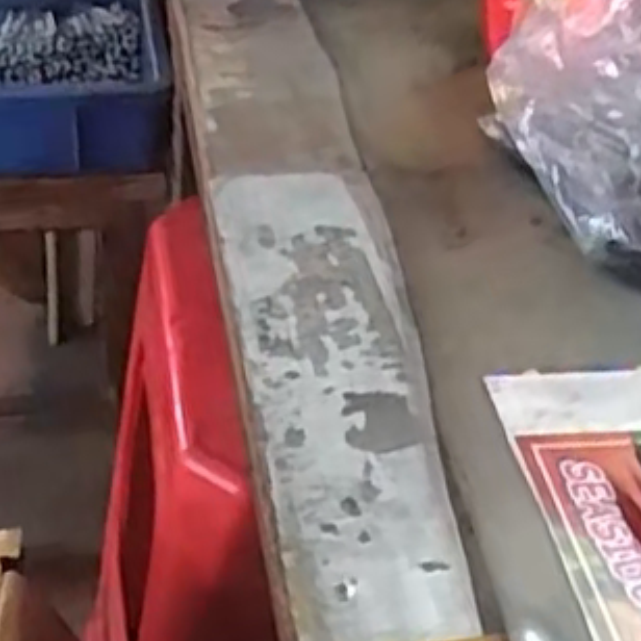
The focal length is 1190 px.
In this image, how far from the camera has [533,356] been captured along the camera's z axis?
47.3 cm

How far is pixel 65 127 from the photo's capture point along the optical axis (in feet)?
2.850

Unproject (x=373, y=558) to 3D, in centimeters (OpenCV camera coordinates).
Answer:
(1.7, 7.6, 38.7)

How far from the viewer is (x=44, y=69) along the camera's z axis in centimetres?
102.2

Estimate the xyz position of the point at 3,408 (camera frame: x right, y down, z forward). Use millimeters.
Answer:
(-352, 97, 1354)

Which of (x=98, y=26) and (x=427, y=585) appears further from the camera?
(x=98, y=26)

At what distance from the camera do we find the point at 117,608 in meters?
0.915

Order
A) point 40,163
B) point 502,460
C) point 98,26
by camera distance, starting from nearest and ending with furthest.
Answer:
point 502,460, point 40,163, point 98,26

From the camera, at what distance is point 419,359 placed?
0.468 meters

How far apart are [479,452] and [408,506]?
3.8 centimetres

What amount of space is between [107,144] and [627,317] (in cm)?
48.9

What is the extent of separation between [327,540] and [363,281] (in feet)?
0.481

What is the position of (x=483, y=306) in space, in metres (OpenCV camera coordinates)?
(0.069, -0.006, 0.498)

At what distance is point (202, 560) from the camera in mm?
631

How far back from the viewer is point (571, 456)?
0.429m

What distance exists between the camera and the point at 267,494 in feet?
1.353

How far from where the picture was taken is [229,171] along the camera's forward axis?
59.4 centimetres

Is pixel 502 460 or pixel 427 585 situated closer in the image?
pixel 427 585

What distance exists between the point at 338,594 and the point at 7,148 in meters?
0.594

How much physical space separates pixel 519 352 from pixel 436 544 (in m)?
0.110

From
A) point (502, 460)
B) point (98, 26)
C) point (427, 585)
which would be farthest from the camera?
point (98, 26)

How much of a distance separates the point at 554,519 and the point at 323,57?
36.7 cm
